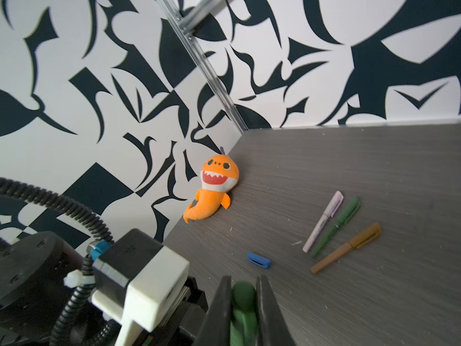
Splitting the image with a vertical line between the green pen @ x=353, y=206 and the blue pen cap @ x=260, y=261, is the green pen @ x=353, y=206 in the left or right part?
Answer: right
With x counting up from the image's left edge, would assigning the brown pen @ x=366, y=236's x to the blue pen cap @ x=260, y=261 by mistake give an x that is too small or too large?
Answer: too large
